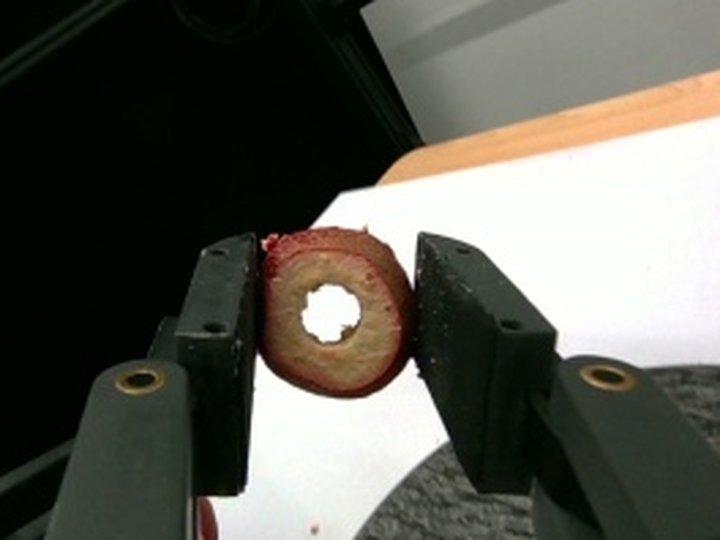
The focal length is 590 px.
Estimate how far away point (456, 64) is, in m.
1.583
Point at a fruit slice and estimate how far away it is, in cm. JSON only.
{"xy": [345, 366], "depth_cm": 8.5}
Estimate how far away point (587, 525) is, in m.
0.061
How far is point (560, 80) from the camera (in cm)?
142.7
